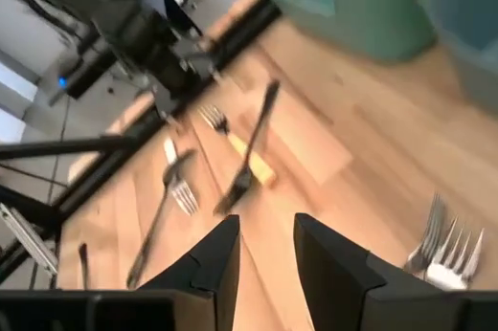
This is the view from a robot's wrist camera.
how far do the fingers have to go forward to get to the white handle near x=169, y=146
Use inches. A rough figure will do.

15 in

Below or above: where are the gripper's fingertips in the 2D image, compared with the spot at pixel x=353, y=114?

below

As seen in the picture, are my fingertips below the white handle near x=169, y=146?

yes

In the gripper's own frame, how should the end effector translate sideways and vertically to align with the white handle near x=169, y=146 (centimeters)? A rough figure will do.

12 cm to the left, 8 cm down

